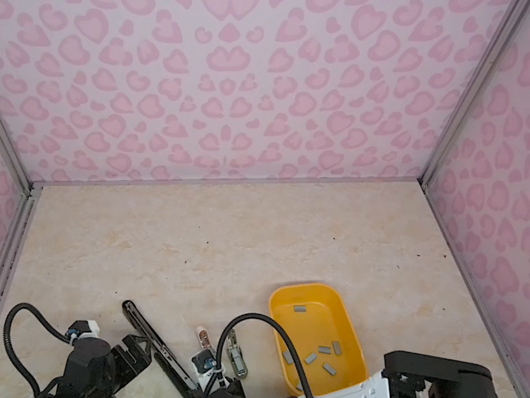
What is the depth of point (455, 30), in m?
0.934
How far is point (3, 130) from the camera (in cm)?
110.8
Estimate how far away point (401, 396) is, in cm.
48.7
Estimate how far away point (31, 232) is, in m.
1.136
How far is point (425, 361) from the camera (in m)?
0.488
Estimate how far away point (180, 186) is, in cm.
123.1
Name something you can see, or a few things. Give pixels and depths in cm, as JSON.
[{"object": "pink mini stapler", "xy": [201, 332], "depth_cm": 86.9}]
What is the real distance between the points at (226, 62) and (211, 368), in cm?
68.4
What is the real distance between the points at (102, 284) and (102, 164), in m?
0.377
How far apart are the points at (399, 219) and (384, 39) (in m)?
0.471
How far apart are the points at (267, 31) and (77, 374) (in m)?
0.794
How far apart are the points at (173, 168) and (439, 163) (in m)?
0.766
